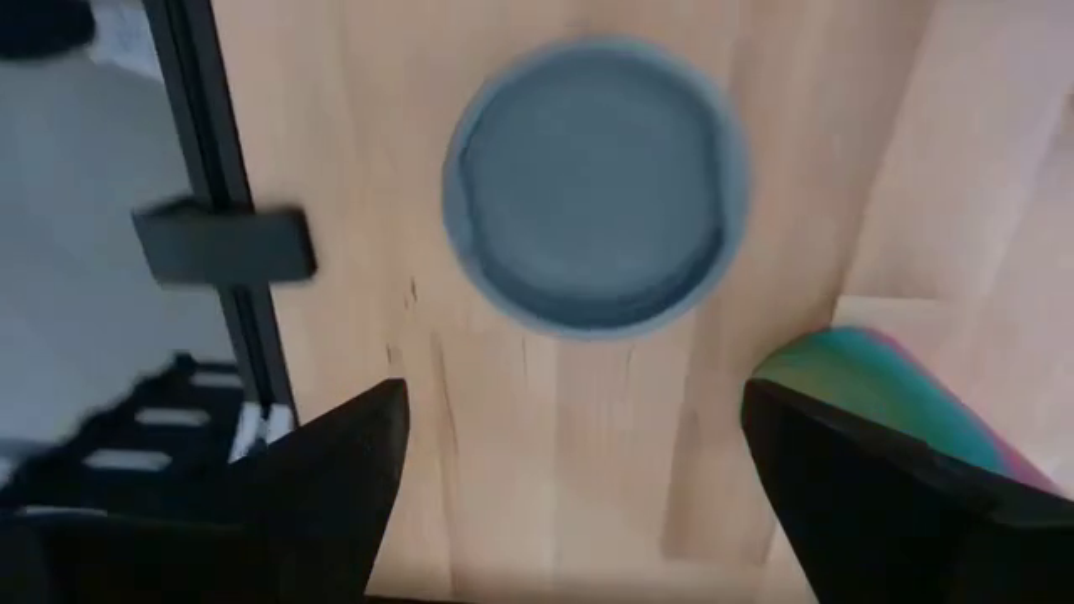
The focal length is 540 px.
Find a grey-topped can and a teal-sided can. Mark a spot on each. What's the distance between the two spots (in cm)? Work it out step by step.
Grey-topped can: pixel (596, 185), depth: about 16.8 cm
Teal-sided can: pixel (890, 405), depth: about 14.0 cm
Difference across the image: about 9.7 cm
Depth difference = 16.8 - 14.0 = 2.8 cm
Distance = sqrt(difference across the image^2 + depth difference^2) = sqrt(9.7^2 + 2.8^2) = 10.1 cm
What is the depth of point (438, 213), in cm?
17.6
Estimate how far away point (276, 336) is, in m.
0.201
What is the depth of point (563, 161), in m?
0.166
